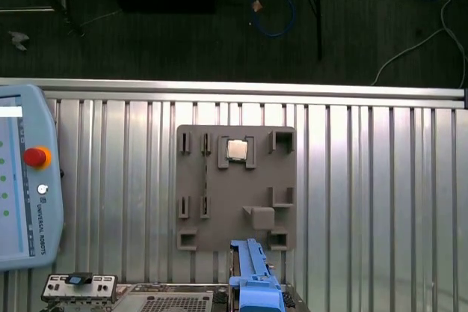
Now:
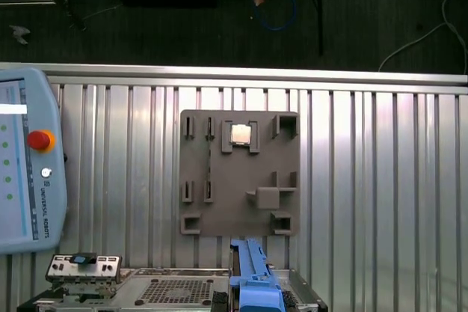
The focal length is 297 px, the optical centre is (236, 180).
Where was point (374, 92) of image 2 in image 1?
[370, 106]
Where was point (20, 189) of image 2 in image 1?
[17, 206]
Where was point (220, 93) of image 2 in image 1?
[217, 108]
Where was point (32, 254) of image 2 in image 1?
[29, 270]
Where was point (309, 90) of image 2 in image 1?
[306, 105]
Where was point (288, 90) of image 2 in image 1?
[284, 104]
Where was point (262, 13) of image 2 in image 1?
[261, 19]
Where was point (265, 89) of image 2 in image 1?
[262, 104]
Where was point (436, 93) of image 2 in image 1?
[433, 108]
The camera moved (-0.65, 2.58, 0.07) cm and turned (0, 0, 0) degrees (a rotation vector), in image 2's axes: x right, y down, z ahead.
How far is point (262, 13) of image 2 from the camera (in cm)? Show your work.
Same point in image 1: (261, 19)
Lens distortion: small
With the camera's turn undone = (261, 19) rotated by (0, 0, 0) degrees = (261, 19)
Parallax in y = 19 - 13 = 6 px, too small to triangulate
Estimated depth ≈ 137.2 cm
